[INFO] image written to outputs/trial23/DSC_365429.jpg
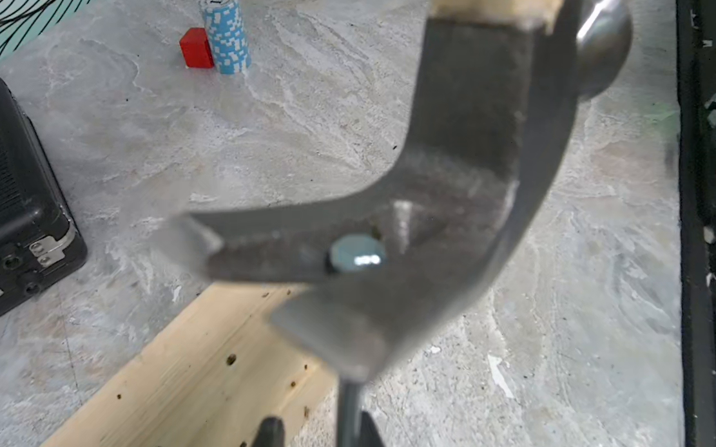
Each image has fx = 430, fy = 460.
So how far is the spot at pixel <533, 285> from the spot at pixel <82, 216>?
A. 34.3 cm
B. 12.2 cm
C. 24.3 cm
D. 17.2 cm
A. 34.3 cm
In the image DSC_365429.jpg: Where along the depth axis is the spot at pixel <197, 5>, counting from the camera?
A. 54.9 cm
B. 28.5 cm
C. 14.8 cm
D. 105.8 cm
A. 54.9 cm
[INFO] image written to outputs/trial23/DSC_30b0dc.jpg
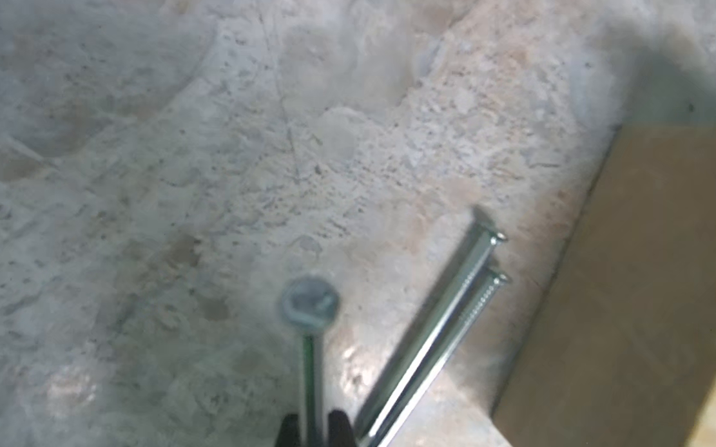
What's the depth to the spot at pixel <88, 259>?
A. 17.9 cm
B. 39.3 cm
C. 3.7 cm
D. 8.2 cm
D. 8.2 cm
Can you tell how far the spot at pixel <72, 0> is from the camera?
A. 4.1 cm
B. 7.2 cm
B. 7.2 cm
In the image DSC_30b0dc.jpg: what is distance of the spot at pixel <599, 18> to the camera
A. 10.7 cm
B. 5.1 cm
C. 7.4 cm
A. 10.7 cm
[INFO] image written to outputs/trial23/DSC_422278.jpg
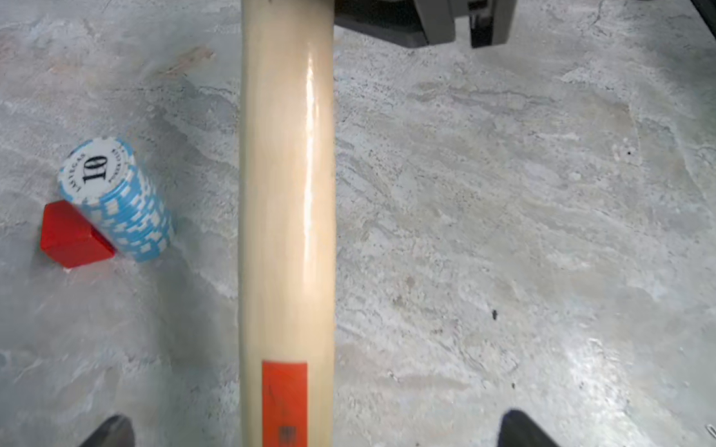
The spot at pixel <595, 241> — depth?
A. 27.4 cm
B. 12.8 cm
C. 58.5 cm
A. 27.4 cm
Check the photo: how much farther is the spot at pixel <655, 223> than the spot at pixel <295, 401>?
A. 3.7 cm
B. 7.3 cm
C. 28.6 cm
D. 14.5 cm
D. 14.5 cm
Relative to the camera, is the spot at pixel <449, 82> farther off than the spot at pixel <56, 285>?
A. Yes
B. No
A. Yes
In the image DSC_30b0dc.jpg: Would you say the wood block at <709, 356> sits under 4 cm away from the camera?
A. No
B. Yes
A. No
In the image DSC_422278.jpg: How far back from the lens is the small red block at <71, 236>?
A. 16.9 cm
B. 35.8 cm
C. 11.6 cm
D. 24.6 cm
D. 24.6 cm
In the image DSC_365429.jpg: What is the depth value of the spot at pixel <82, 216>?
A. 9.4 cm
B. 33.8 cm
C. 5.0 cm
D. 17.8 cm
B. 33.8 cm
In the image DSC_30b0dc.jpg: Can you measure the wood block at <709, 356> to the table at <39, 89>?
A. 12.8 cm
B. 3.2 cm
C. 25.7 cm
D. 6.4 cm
A. 12.8 cm
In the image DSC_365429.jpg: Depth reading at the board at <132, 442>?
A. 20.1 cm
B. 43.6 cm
A. 20.1 cm
